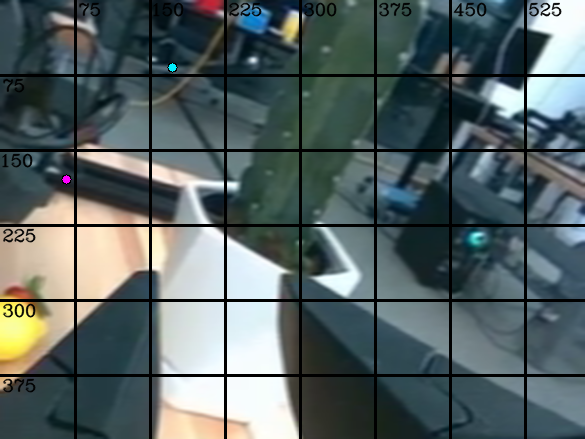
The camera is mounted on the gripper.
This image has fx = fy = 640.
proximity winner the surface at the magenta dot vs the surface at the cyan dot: The surface at the magenta dot
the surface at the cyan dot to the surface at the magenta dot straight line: 401.9 centimeters
